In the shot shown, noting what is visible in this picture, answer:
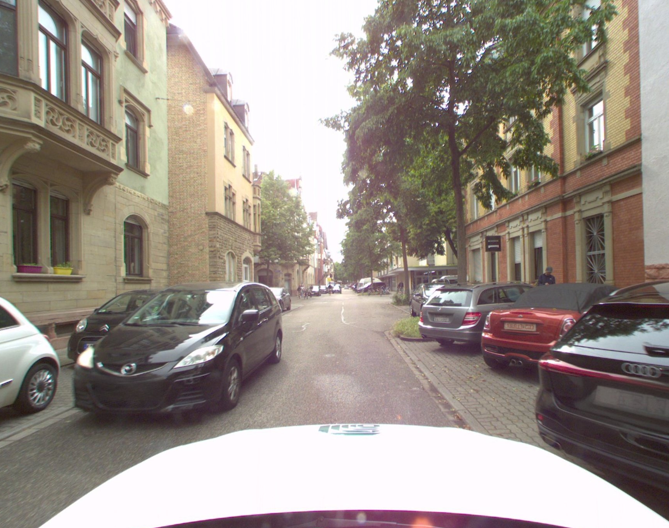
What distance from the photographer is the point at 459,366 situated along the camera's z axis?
6505 mm

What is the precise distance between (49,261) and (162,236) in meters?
5.85

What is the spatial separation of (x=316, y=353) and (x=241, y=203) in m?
19.4

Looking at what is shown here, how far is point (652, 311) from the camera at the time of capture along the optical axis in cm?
254

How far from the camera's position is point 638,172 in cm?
1016

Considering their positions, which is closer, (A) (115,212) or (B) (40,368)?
(B) (40,368)

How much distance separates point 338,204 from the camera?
1039 inches

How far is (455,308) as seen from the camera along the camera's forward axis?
24.8 feet

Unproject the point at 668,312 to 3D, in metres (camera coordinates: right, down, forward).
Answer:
(2.32, 0.33, 2.54)

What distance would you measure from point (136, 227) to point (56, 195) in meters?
4.21

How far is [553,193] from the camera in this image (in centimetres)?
1412

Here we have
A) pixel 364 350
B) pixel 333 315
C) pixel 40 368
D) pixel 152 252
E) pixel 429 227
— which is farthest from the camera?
pixel 429 227

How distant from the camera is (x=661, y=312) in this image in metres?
2.61

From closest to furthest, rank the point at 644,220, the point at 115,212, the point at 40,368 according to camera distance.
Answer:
the point at 40,368, the point at 644,220, the point at 115,212

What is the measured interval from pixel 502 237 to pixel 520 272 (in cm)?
187

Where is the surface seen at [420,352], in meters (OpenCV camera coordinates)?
(1.83, 1.88, 7.92)

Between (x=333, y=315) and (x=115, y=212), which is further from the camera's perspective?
(x=333, y=315)

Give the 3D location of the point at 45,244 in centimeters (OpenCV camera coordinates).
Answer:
(-662, -43, 883)

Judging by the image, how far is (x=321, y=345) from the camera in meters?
9.24

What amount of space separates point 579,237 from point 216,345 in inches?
505

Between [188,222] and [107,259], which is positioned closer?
[107,259]

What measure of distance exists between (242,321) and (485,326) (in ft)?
12.9

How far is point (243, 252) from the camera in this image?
1003 inches
